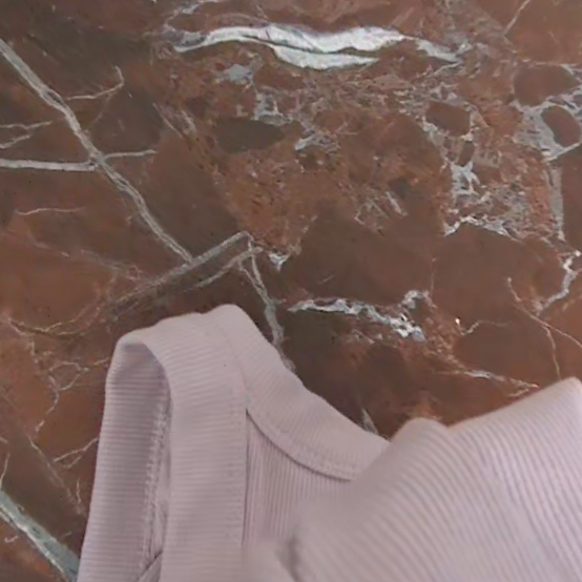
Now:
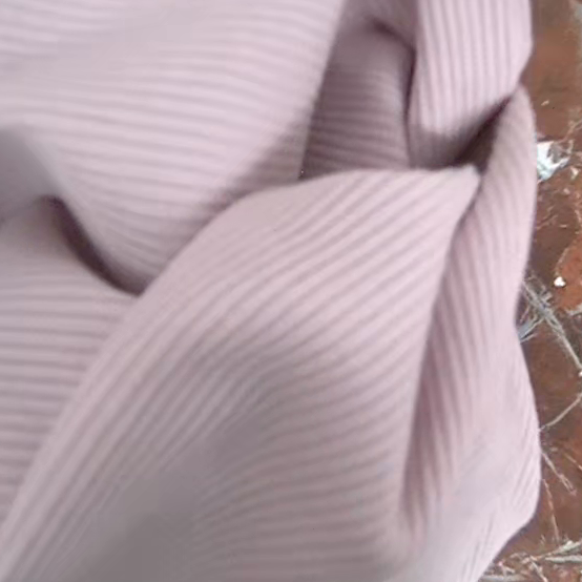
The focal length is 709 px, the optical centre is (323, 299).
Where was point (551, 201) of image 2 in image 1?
out of view
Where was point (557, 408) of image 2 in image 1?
out of view
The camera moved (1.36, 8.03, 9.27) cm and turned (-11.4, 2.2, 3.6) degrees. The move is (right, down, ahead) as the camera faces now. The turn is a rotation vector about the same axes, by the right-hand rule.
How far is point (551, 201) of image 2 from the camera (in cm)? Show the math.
Match in image 1: out of view, so can't triangulate
Depth ≈ 19.9 cm
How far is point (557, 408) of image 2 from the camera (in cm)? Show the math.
Match in image 1: out of view, so can't triangulate
Depth ≈ 19.6 cm
